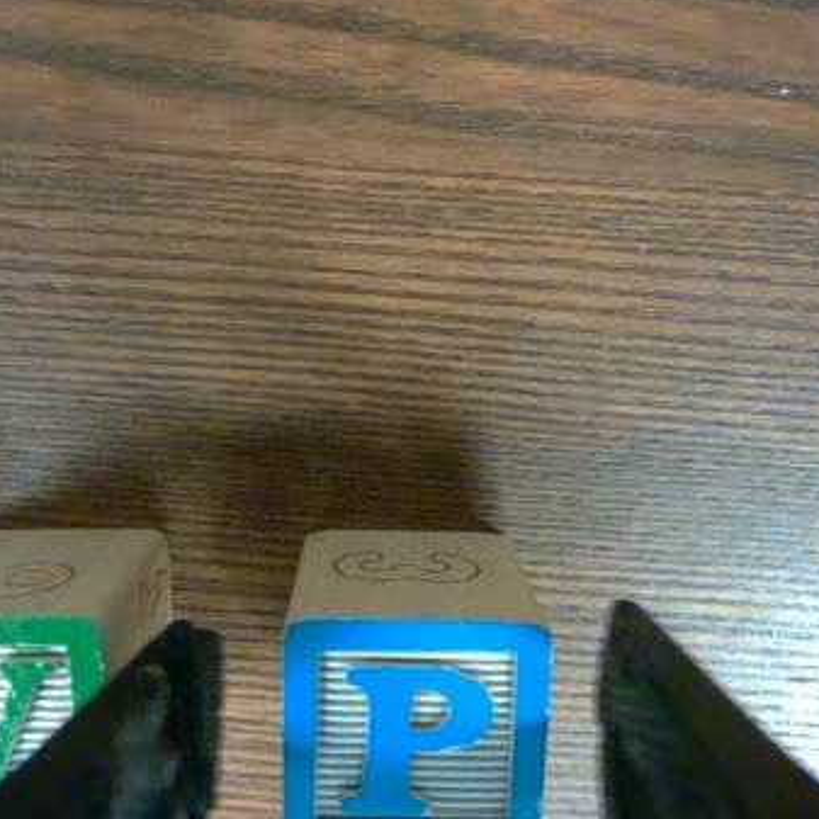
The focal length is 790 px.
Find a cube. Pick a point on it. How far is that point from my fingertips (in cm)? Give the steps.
Where the fingertips would meet: at (375, 662), depth ≈ 9.5 cm
Cube: at (416, 625), depth ≈ 8.7 cm
Ahead = object depth - fingertip depth = 8.7 - 9.5 = -0.8 cm
Right of the fingertips ≈ 0.5 cm
Down from the fingertips ≈ -0.7 cm
Distance = √(ahead² + right² + down²) = √((-0.8)² + 0.5² + (-0.7)²) = 1.2 cm
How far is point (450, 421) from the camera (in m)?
0.12
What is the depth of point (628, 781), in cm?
8.4
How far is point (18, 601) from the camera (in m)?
0.09
